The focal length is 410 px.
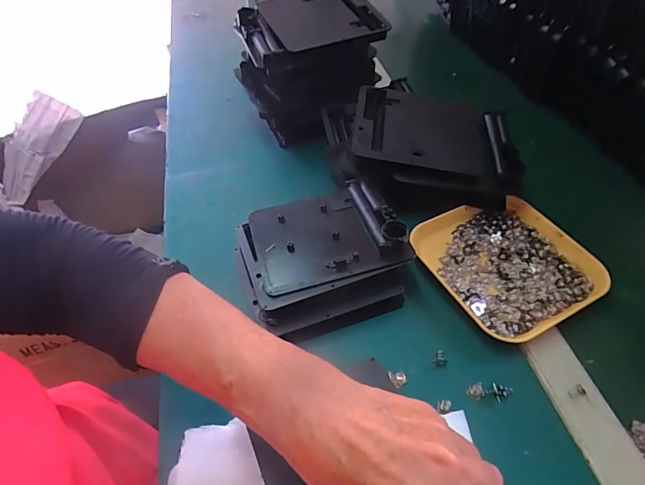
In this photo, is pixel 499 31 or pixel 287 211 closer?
pixel 287 211

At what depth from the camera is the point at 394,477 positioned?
0.199 meters

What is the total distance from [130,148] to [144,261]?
71.6cm

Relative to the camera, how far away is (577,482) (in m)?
0.286

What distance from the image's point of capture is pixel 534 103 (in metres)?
0.607

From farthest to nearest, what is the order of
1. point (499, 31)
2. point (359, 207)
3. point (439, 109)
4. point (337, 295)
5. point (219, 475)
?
1. point (499, 31)
2. point (439, 109)
3. point (359, 207)
4. point (337, 295)
5. point (219, 475)

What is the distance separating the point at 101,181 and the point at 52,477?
2.858 feet

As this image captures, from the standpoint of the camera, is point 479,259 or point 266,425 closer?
point 266,425

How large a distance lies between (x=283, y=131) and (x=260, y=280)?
0.265m

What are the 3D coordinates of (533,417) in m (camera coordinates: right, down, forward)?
(0.161, 0.133, 0.310)

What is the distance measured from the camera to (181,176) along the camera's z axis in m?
0.497

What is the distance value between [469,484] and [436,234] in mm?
256

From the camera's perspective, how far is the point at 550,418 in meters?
0.310

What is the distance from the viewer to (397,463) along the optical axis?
202 millimetres

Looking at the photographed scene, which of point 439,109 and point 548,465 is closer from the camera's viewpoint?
point 548,465

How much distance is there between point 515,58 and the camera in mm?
616

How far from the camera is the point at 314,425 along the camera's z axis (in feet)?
0.704

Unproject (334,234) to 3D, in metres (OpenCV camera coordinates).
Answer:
(0.011, -0.007, 0.377)

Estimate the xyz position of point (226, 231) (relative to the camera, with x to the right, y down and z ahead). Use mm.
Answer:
(-105, -12, 449)

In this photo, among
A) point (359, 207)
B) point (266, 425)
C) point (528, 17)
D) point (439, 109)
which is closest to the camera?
point (266, 425)

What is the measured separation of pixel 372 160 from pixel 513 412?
25.3 cm

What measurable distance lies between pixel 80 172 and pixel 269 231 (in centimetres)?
77.5

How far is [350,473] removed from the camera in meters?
0.205
